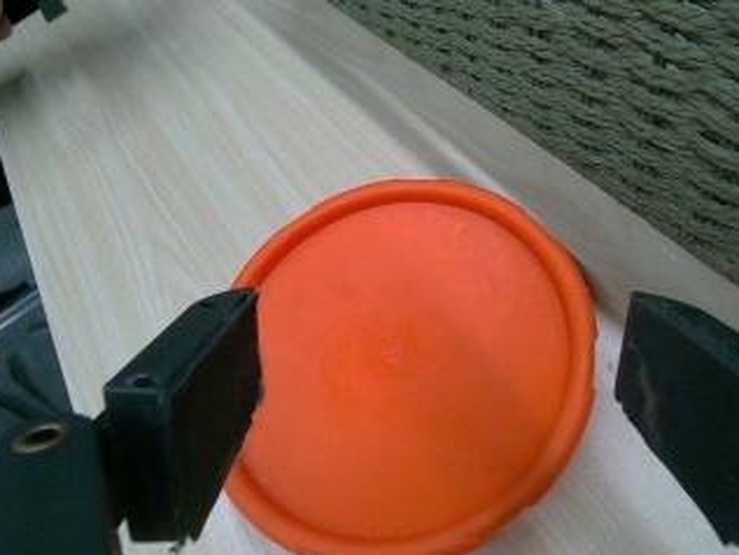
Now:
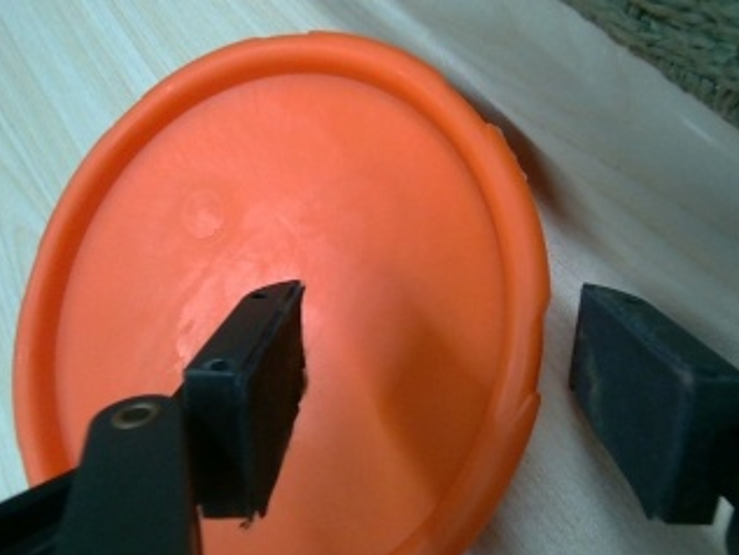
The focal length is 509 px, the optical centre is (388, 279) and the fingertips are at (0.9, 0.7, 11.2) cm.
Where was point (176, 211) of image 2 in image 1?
[320, 286]
